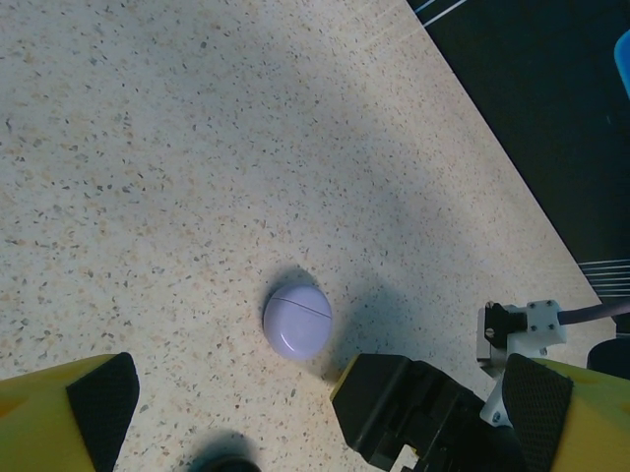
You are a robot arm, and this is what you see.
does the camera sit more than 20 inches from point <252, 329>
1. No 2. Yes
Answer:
1
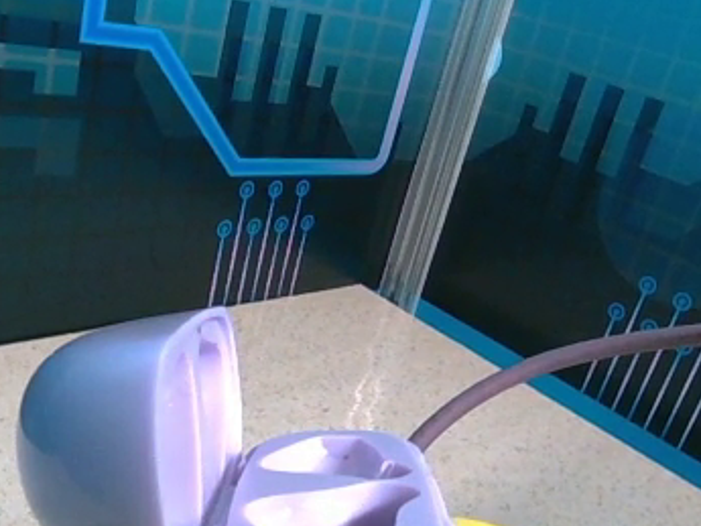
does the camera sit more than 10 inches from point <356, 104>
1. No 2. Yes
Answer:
2
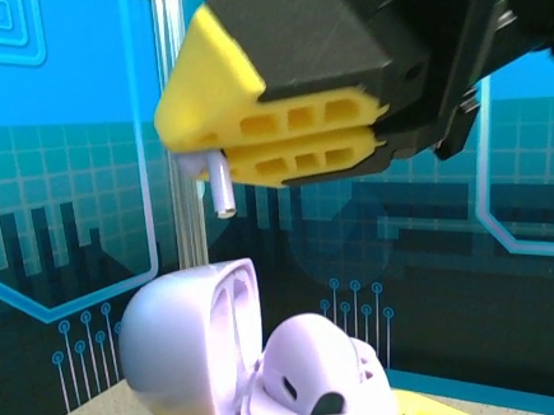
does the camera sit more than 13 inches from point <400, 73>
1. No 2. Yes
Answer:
1
